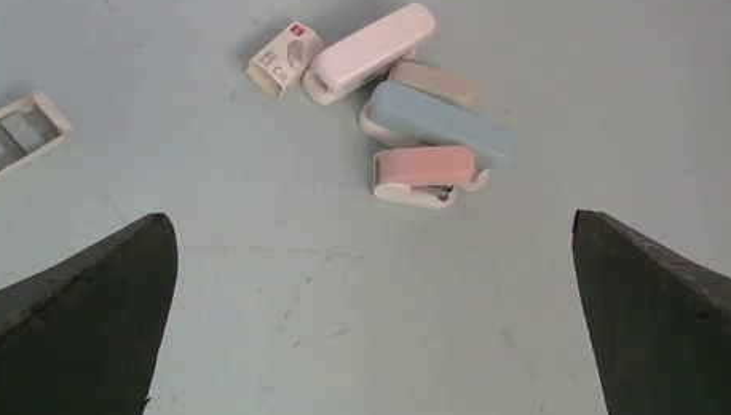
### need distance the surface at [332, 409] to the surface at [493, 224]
7.3 inches

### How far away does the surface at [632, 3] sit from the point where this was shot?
27.3 inches

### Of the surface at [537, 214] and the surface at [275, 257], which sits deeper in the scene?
the surface at [537, 214]

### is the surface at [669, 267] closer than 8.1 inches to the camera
yep

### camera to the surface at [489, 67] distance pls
22.5 inches

